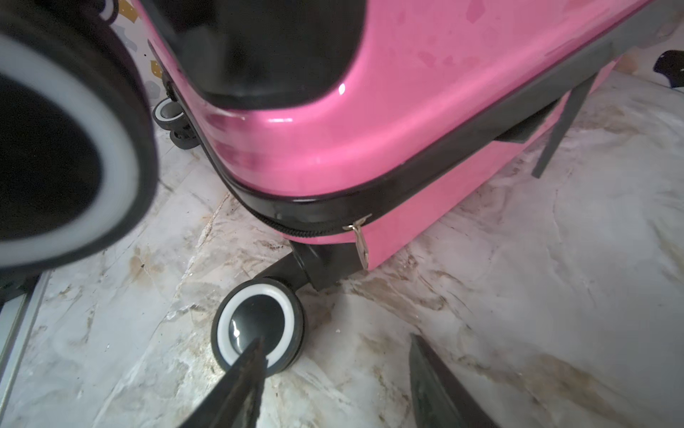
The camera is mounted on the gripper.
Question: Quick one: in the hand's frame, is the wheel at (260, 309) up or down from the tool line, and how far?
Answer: Down by 2.6 centimeters.

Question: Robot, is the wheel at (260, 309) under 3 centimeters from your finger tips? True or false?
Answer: False.

